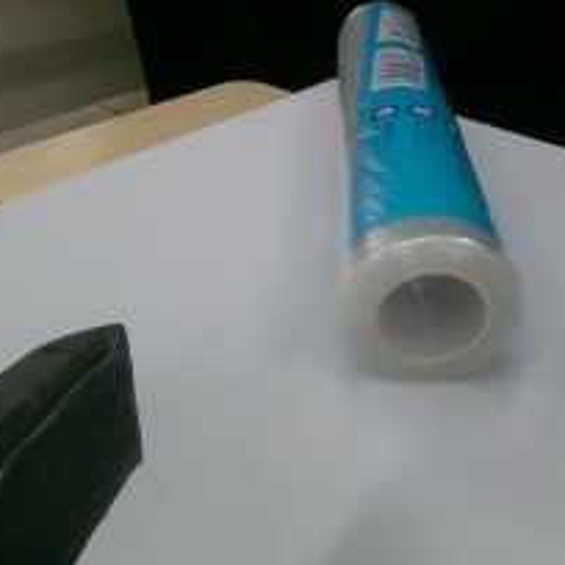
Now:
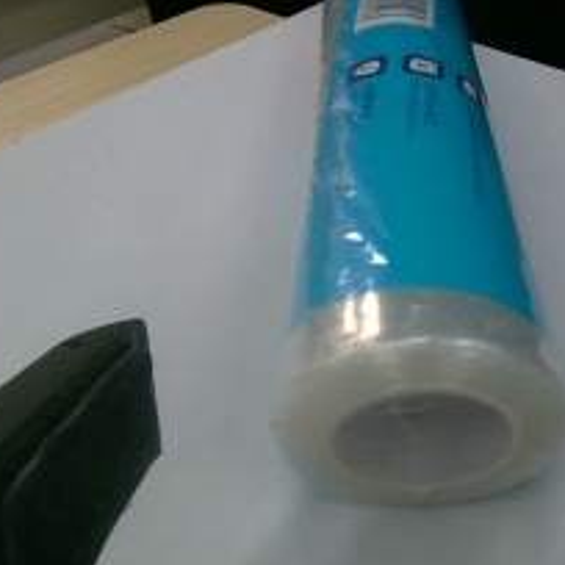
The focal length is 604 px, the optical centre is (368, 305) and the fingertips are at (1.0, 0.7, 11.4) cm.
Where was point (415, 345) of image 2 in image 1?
[428, 242]
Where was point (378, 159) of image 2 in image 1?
[397, 158]
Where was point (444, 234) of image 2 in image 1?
[440, 193]
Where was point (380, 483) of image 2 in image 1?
[404, 357]
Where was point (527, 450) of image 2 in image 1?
[496, 325]
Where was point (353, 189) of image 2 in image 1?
[382, 173]
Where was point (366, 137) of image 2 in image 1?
[389, 147]
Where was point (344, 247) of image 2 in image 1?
[380, 201]
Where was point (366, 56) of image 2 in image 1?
[383, 105]
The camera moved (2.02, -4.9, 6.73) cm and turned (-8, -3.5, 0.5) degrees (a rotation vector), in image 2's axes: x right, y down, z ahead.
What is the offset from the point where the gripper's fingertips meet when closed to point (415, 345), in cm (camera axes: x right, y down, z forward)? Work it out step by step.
Same point in image 1: (428, 242)
Lens distortion: small
Corrected for the turn = (428, 242) rotated by (8, 3.5, -0.5) degrees = (467, 153)
Disparity in y = 153 - 345 = -192 px
Pixels from centre = 153 - 305 = -152 px
Depth = (focal length * move down - pixels from centre * move ahead) / disparity = (604 * (-4.9) - (-152) * 6.73) / (-192) = (-2959.6 - (-1022.96)) / (-192) = -1936.64 / (-192) = 10.1 cm
Right of the camera = (x - centre x) * depth / focal length = (415 - 368) * 10.1 / 604 = 0.8 cm
Down from the camera = (y - centre y) * depth / focal length = (345 - 305) * 10.1 / 604 = 0.7 cm
Offset = (right, down, depth) - fingertips = (0.8, 0.7, 10.1) - (1.0, 0.7, 11.4) = (-0.2, 0.0, -1.3) cm
Is that point where the fingertips would close? yes
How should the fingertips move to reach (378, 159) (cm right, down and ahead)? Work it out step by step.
Same point in image 1: (397, 158)
Lens distortion: small
Corrected for the turn = (397, 158) rotated by (8, 3.5, -0.5) degrees = (435, 63)
Disparity in y = 63 - 159 = -96 px
Pixels from centre = 63 - 305 = -242 px
Depth = (focal length * move down - pixels from centre * move ahead) / disparity = (604 * (-4.9) - (-242) * 6.73) / (-96) = (-2959.6 - (-1628.66)) / (-96) = -1330.94 / (-96) = 13.9 cm
Right of the camera = (x - centre x) * depth / focal length = (378 - 368) * 13.9 / 604 = 0.2 cm
Down from the camera = (y - centre y) * depth / focal length = (159 - 305) * 13.9 / 604 = -3.4 cm
Offset = (right, down, depth) - fingertips = (0.2, -3.4, 13.9) - (1.0, 0.7, 11.4) = (-0.8, -4.1, 2.5) cm
Is that point where the fingertips would close? no
